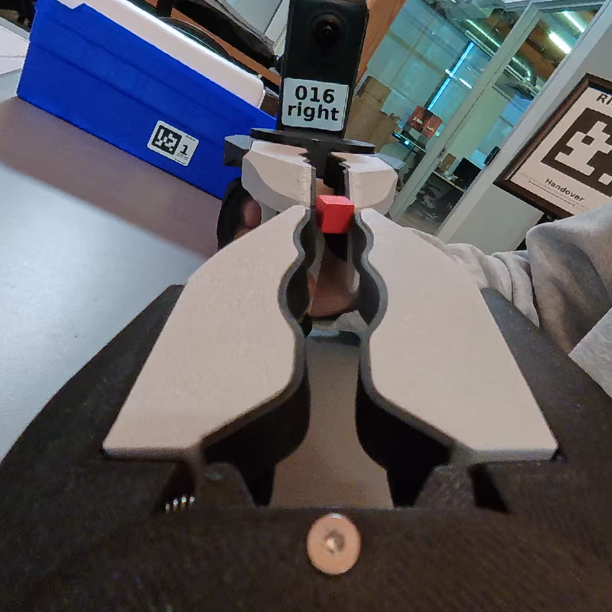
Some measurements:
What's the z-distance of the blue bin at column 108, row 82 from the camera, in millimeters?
The blue bin at column 108, row 82 sits about 386 mm away.

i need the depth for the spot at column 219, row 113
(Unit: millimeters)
Approximately 405 mm.

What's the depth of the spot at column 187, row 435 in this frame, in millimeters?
The depth is 71 mm.

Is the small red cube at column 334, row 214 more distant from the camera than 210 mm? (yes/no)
No

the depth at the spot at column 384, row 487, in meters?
0.254 m, roughly.

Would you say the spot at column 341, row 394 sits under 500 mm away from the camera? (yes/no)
Yes

